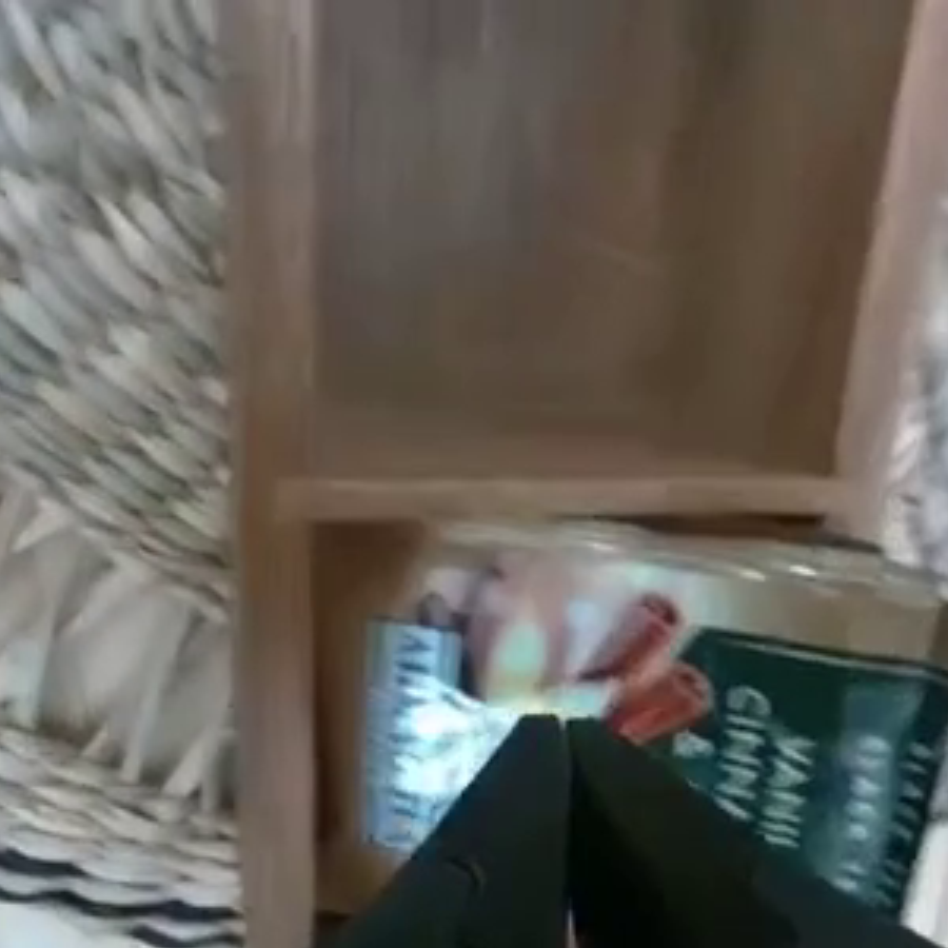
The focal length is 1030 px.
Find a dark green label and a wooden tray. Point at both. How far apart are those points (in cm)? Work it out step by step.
Dark green label: at (810, 753), depth ≈ 11.9 cm
Wooden tray: at (583, 203), depth ≈ 14.8 cm
Gap in the image plane ≈ 7.8 cm
Depth gap = 14.8 - 11.9 = 2.9 cm
Distance = √(gap in the image plane² + depth gap²) = √(7.8² + 2.9²) = 8.3 cm
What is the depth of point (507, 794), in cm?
8.5
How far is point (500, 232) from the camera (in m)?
0.147
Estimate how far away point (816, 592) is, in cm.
11.6
